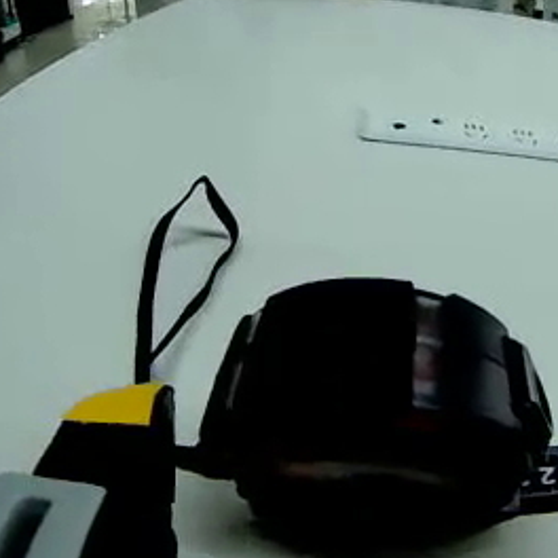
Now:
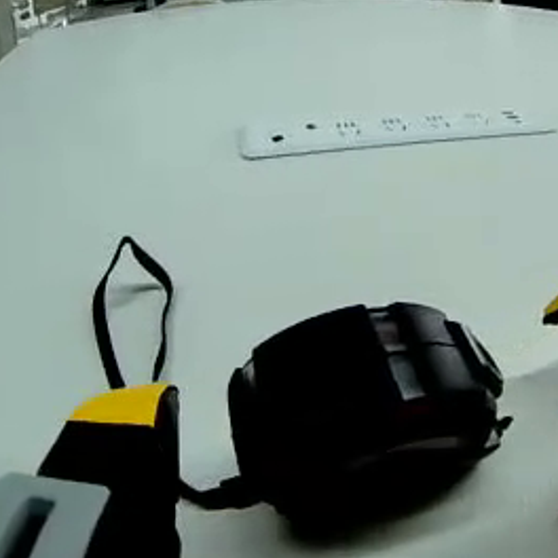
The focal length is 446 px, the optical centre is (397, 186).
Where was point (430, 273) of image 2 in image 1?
[519, 294]
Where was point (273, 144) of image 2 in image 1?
[394, 131]
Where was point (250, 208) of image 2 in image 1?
[349, 185]
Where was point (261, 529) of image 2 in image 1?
[219, 507]
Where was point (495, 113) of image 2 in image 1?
out of view
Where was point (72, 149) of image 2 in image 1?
[192, 98]
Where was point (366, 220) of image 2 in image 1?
[467, 224]
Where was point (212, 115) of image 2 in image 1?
[340, 94]
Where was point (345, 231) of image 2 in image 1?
[441, 229]
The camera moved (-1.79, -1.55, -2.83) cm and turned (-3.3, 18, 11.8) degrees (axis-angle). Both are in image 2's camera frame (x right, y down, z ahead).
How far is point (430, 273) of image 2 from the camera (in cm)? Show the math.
Match in image 1: (519, 294)
Lens distortion: too large to triangulate
Estimated depth ≈ 25.3 cm
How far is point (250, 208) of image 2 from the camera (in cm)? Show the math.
Match in image 1: (349, 185)
Lens distortion: too large to triangulate
Estimated depth ≈ 28.4 cm
